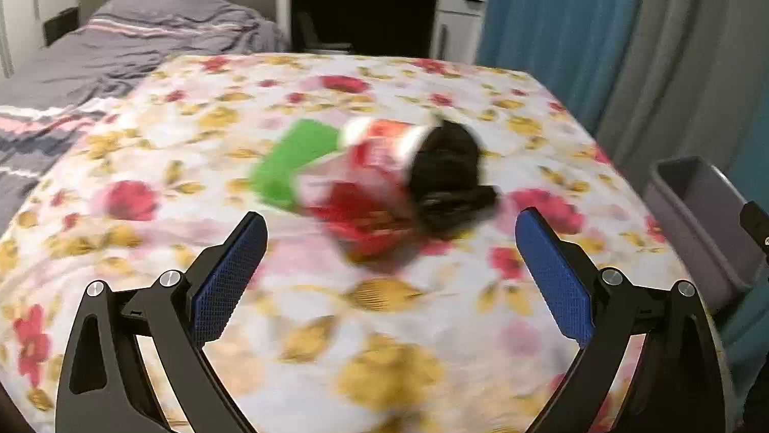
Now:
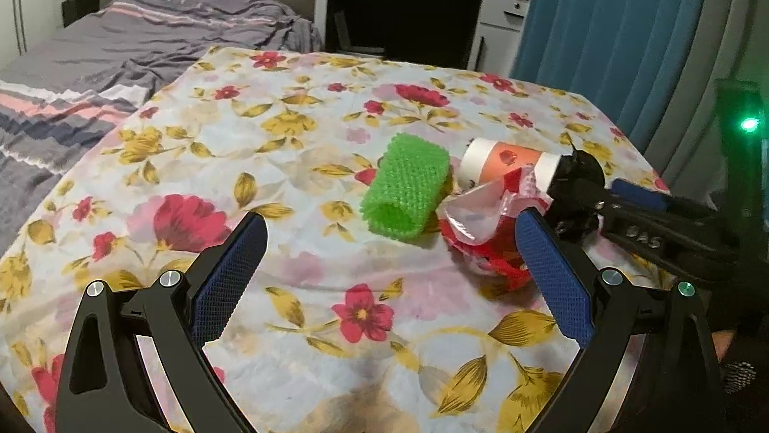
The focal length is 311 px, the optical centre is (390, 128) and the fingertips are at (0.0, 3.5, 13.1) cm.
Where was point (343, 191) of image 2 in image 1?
[247, 170]
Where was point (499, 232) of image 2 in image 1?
[334, 196]
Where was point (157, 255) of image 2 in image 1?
[106, 225]
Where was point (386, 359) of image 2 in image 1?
[246, 305]
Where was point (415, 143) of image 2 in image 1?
[311, 126]
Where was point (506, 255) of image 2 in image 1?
[356, 222]
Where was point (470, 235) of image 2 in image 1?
[310, 200]
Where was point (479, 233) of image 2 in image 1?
[317, 198]
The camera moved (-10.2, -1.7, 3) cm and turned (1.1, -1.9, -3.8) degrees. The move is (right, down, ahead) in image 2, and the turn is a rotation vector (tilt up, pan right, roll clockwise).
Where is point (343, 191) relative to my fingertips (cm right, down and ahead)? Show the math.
Same point in image 1: (247, 170)
Lens distortion: too large to triangulate
Depth by eye ≈ 27.4 cm
Right of the camera ≈ -4.3 cm
Down from the camera ≈ 5.7 cm
From the fingertips = (right, down, depth) − fingertips = (-4.3, 5.7, 27.4) − (0.0, 3.5, 13.1) = (-4.3, 2.2, 14.3) cm
Between the fingers? no
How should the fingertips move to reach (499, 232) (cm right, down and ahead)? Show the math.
Same point in image 1: (334, 196)
Lens distortion: too large to triangulate
Depth by eye ≈ 17.5 cm
Right of the camera ≈ 6.7 cm
Down from the camera ≈ 6.4 cm
From the fingertips = (right, down, depth) − fingertips = (6.7, 6.4, 17.5) − (0.0, 3.5, 13.1) = (6.7, 2.9, 4.4) cm
Between the fingers? no
